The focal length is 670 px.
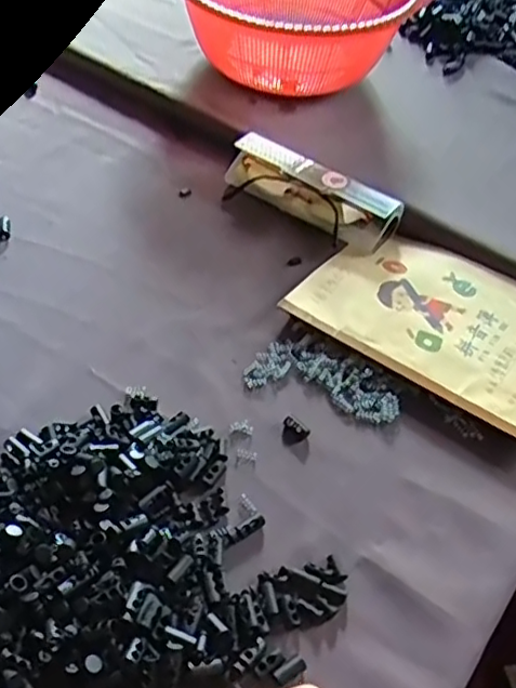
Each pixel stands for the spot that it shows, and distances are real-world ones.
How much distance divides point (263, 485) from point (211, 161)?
343mm

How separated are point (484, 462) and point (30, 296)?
352 mm

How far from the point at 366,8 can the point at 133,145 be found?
0.311m

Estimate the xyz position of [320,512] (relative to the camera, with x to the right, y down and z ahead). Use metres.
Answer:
(0.039, 0.105, 0.408)

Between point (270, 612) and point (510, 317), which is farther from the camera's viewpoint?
point (510, 317)

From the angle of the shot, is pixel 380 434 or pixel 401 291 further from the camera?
pixel 401 291

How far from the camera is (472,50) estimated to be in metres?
0.784

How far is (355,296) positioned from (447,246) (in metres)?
0.103

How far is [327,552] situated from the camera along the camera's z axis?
38.8cm

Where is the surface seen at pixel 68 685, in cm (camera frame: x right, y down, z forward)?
(-9.6, 17.3, 31.8)

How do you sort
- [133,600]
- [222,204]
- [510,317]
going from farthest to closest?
[222,204], [510,317], [133,600]

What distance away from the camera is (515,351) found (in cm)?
49.7

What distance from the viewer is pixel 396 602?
373mm

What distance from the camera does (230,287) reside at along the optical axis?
1.751 ft

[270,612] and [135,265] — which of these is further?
[135,265]

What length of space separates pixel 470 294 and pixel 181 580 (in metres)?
0.320

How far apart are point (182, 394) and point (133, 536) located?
11.8cm

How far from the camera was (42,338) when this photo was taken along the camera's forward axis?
1.598 ft

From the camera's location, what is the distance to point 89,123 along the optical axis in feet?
2.215

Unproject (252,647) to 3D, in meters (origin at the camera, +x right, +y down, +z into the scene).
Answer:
(-0.003, 0.163, 0.342)

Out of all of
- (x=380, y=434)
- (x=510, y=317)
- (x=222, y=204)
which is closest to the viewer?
(x=380, y=434)

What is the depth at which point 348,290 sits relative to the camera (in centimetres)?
52.5

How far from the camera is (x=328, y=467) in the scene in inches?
17.05
